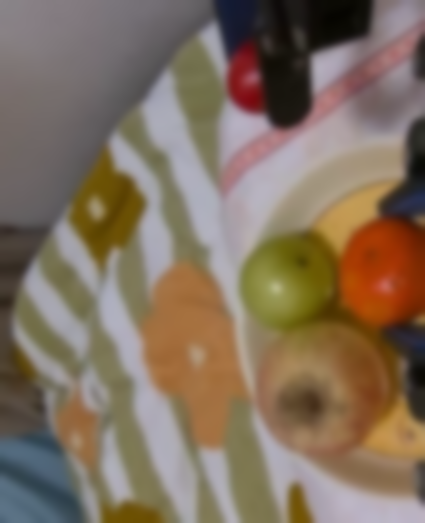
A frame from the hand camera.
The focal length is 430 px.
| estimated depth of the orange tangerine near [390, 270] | 12.5 cm |
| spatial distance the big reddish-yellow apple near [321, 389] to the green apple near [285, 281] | 6.3 cm |
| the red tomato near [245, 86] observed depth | 16.2 cm |
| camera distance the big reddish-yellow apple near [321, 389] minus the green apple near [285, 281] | -3.5 cm |
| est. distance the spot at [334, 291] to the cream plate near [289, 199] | 6.2 cm |
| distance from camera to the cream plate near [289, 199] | 25.7 cm |
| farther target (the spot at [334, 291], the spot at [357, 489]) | the spot at [334, 291] |
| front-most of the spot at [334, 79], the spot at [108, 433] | the spot at [334, 79] |
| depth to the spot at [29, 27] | 71.6 cm |
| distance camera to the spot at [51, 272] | 95.6 cm |
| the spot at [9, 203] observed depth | 120.5 cm |
